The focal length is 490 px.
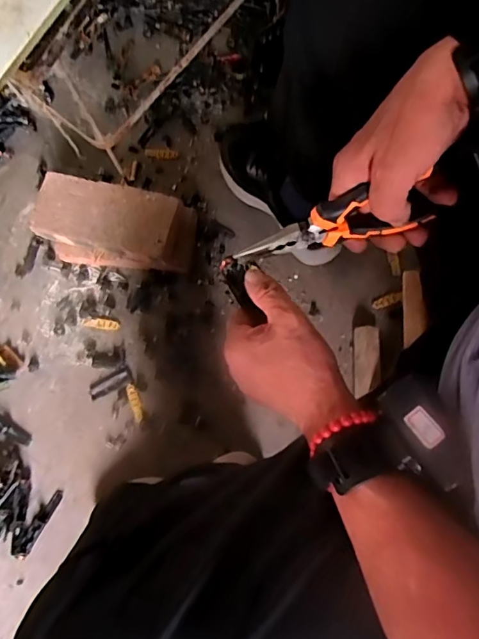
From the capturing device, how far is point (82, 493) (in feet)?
2.434

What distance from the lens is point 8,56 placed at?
1.289 ft

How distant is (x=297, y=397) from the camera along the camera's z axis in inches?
13.64

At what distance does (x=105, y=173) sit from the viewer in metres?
0.847

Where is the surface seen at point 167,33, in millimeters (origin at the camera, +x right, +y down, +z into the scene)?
(-128, -507, 872)

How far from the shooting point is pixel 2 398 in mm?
766

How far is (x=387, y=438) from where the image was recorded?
313 mm

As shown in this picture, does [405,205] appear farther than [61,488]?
No

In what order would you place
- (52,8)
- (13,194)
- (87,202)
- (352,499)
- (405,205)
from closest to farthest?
(352,499) → (405,205) → (52,8) → (87,202) → (13,194)

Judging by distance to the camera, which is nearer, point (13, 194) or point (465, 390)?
point (465, 390)

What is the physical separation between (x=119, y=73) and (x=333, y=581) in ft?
2.789

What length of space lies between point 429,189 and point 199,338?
1.547ft

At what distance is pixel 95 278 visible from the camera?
0.804 m

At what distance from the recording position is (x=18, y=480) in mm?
736

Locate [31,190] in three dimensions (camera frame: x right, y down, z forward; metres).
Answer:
(-0.357, -0.221, 0.844)

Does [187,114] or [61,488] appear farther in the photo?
[187,114]

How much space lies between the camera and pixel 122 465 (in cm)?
74.2

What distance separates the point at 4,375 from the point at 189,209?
39.2 cm

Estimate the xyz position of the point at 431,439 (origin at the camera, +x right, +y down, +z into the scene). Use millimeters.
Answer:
(117, 73, 299)

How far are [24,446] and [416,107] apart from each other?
0.709 m

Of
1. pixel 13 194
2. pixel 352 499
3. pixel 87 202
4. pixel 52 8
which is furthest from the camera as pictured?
pixel 13 194

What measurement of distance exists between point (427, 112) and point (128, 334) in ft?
1.926

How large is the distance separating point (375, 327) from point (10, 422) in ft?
1.912
